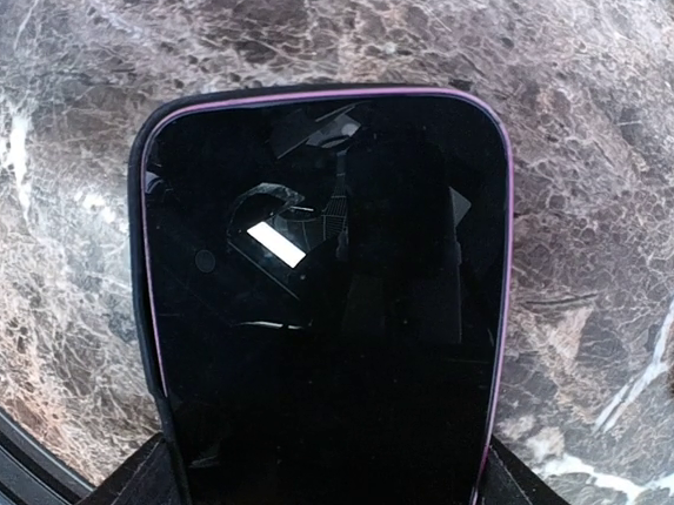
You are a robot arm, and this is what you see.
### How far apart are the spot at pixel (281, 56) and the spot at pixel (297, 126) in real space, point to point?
~2.1 cm

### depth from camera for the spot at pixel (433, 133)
~7.6 cm

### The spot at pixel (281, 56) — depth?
~8.1 cm

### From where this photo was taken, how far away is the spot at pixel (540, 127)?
~8.4 cm

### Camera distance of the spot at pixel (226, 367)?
~8.4 cm

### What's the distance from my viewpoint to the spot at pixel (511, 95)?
~8.3 cm

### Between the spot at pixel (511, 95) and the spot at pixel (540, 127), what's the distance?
~1.0 cm

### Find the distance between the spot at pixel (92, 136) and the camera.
~8.3 cm

